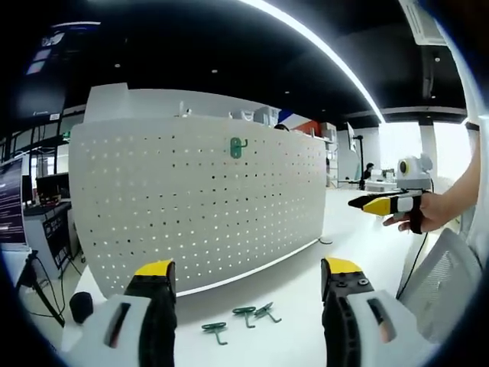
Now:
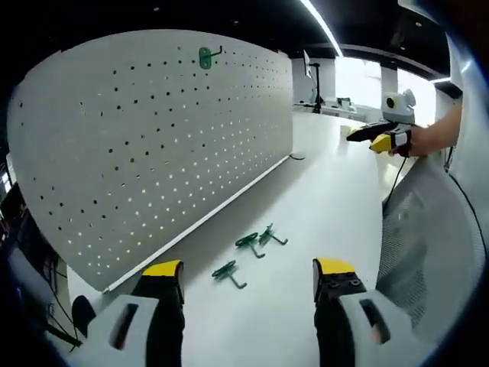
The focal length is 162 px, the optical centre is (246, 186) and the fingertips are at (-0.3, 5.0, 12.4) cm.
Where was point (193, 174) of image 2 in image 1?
[214, 247]
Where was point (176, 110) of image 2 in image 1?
[206, 193]
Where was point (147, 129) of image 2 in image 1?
[179, 203]
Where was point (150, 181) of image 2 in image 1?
[176, 243]
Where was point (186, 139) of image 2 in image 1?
[212, 218]
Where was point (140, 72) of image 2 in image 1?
[177, 156]
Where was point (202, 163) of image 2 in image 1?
[224, 239]
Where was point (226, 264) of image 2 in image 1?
[217, 323]
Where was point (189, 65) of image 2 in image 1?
[221, 154]
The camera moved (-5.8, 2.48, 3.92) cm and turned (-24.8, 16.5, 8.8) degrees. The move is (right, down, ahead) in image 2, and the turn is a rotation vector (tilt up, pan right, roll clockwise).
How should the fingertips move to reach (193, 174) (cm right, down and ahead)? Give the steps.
In image 1: (214, 247)
Lens distortion: small
With the camera's turn undone = (214, 247) rotated by (24.8, -16.5, -8.8) degrees = (170, 184)
Parallax in x = 170 - 193 = -23 px
Pixels from centre = 170 - 246 = -76 px
Depth = (focal length * move right - pixels from centre * move ahead) / parallax = (162 * (-5.8) - (-76) * 3.92) / (-23) = (-939.6 - (-297.92)) / (-23) = -641.68 / (-23) = 27.9 cm
Right of the camera: about -9.5 cm
Down from the camera: about -2.1 cm
Offset = (right, down, depth) - fingertips = (-9.5, -2.1, 27.9) - (-0.3, 5.0, 12.4) = (-9.2, -7.1, 15.5) cm
Would closing now pinch that exact spot? no
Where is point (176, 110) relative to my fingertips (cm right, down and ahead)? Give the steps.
In image 1: (206, 193)
Lens distortion: too large to triangulate
Depth: about 21.2 cm
Right of the camera: about -10.7 cm
Down from the camera: about -11.6 cm
Offset = (right, down, depth) - fingertips = (-10.7, -11.6, 21.2) - (-0.3, 5.0, 12.4) = (-10.4, -16.6, 8.8) cm
Would closing now pinch that exact spot? no
